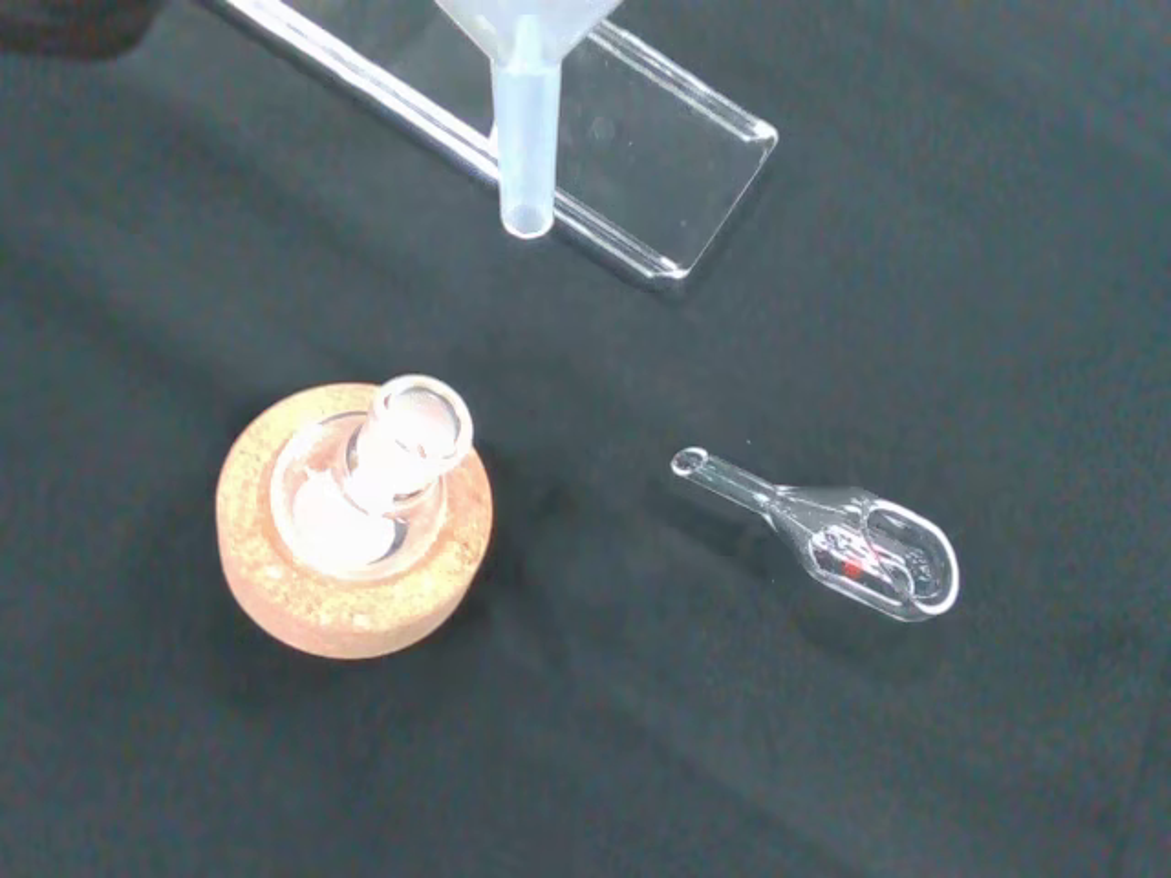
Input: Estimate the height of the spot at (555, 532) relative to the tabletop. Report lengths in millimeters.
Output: 0 mm
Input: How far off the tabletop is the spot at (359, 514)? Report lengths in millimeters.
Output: 39 mm
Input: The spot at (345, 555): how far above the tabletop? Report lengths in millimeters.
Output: 31 mm
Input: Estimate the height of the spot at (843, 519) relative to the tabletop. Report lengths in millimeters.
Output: 18 mm
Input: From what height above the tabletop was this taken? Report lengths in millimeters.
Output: 338 mm
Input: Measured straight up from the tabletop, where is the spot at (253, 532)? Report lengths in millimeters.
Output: 26 mm
